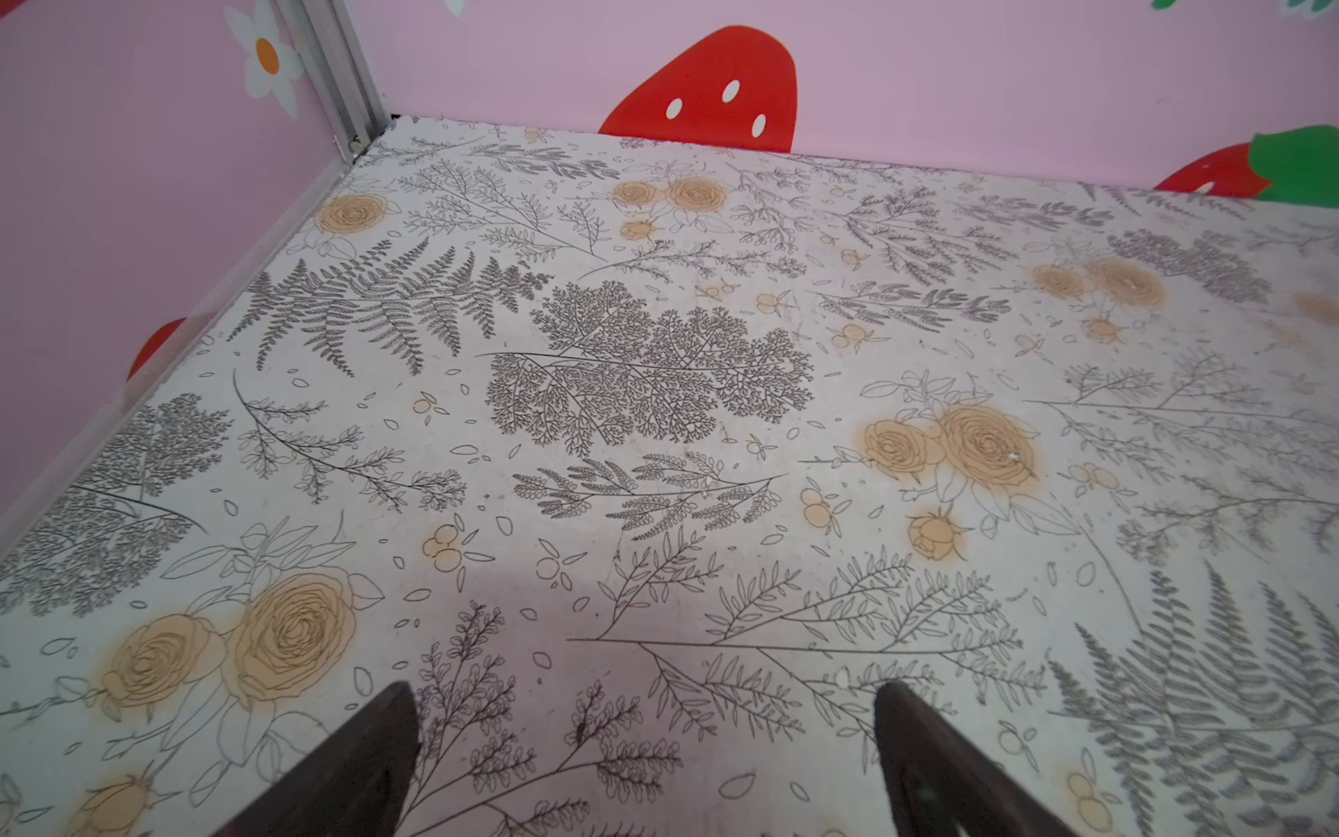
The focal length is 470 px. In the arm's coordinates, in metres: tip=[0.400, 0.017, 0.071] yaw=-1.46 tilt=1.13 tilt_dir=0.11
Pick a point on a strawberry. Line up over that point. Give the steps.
Strawberry: at (718, 97)
Spot straight below the gripper: (648, 742)
Offset right in the image ≈ 0.052 m
Offset up in the image ≈ 0.368 m
Image right, in the arm's axes = (cos(yaw), sin(yaw)) = (cos(-1.46), sin(-1.46)) = (0.111, -0.994)
Image up, in the arm's axes = (-sin(yaw), cos(yaw)) = (0.994, 0.111)
Move = offset right * image right + offset up * image up = 0.052 * (0.111, -0.994) + 0.368 * (0.994, 0.111) = (0.372, -0.011) m
Goal = tip + move = (0.400, 0.017) + (0.372, -0.011) = (0.772, 0.006) m
Length of the move = sqrt(0.372^2 + (-0.011)^2) = 0.372 m
Lined up before moving (within 0.02 m)? 0.372 >= 0.02, so no
